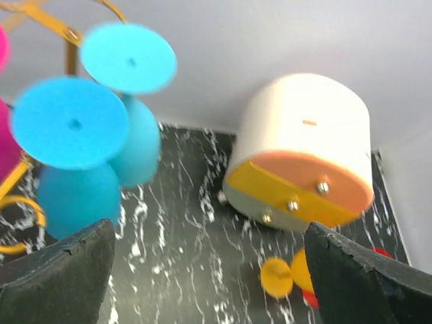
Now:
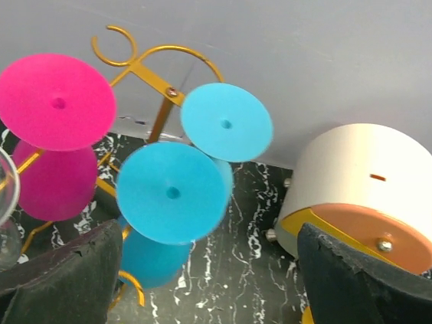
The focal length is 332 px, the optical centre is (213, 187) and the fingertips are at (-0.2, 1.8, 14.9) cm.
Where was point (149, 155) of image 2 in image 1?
[47, 91]
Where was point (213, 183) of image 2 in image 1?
[115, 113]
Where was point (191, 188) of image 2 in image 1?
[92, 119]
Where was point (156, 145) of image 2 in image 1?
[54, 82]
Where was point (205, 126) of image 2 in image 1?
[108, 64]
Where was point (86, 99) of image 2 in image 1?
out of view
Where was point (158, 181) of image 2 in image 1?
[57, 115]
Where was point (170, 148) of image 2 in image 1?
[69, 84]
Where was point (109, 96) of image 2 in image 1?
out of view
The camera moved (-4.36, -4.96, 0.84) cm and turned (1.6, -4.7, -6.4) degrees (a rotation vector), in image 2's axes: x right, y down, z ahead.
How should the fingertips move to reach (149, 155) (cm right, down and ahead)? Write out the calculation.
Match in image 1: (47, 91)
Lens distortion: small
Corrected for the turn = (47, 91) rotated by (-1.6, 4.7, 6.4) degrees = (91, 88)
Parallax in y = 88 - 155 = -67 px
Pixels from centre = 88 - 187 = -99 px
Depth = (focal length · move down - pixels from centre · move ahead) / parallax = (332 · (-4.96) - (-99) · 0.84) / (-67) = (-1646.72 - (-83.16)) / (-67) = -1563.56 / (-67) = 23.3 cm
Right of the camera = (x - centre x) · depth / focal length = (149 - 213) · 23.3 / 332 = -4.5 cm
Down from the camera = (y - centre y) · depth / focal length = (155 - 187) · 23.3 / 332 = -2.2 cm
From the fingertips = (right, down, depth) - fingertips = (-4.5, -2.2, 23.3) - (-0.2, 1.8, 14.9) = (-4.3, -4.0, 8.4) cm
Between the fingers? no
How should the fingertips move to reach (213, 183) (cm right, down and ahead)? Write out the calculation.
Match in image 1: (115, 113)
Lens distortion: small
Corrected for the turn = (115, 113) rotated by (-1.6, 4.7, 6.4) degrees = (152, 115)
Parallax in y = 115 - 183 = -68 px
Pixels from centre = 115 - 187 = -72 px
Depth = (focal length · move down - pixels from centre · move ahead) / parallax = (332 · (-4.96) - (-72) · 0.84) / (-68) = (-1646.72 - (-60.48)) / (-68) = -1586.24 / (-68) = 23.3 cm
Right of the camera = (x - centre x) · depth / focal length = (213 - 213) · 23.3 / 332 = 0.0 cm
Down from the camera = (y - centre y) · depth / focal length = (183 - 187) · 23.3 / 332 = -0.3 cm
From the fingertips = (right, down, depth) - fingertips = (0.0, -0.3, 23.3) - (-0.2, 1.8, 14.9) = (0.2, -2.1, 8.4) cm
Between the fingers? no
